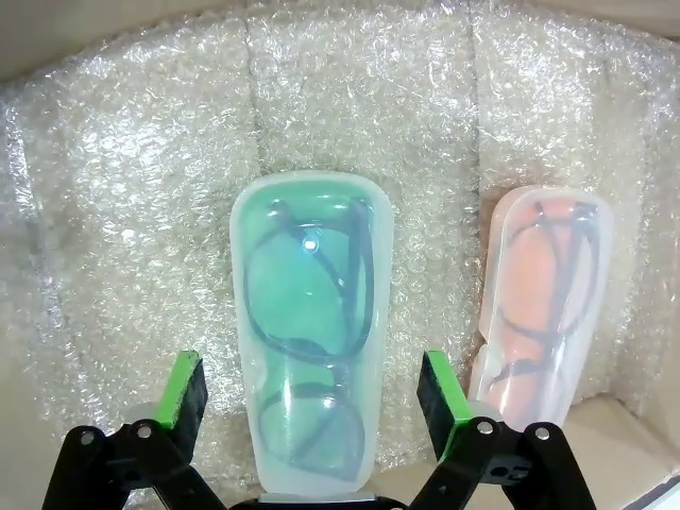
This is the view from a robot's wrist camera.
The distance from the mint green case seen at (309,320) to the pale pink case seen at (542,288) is 10.1 cm.
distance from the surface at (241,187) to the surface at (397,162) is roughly 6.5 cm
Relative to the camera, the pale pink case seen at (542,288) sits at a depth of 15.3 cm.
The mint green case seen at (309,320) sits 14.5 cm from the camera.
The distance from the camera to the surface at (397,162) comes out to 15.5 cm.
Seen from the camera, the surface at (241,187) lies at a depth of 15.0 cm.
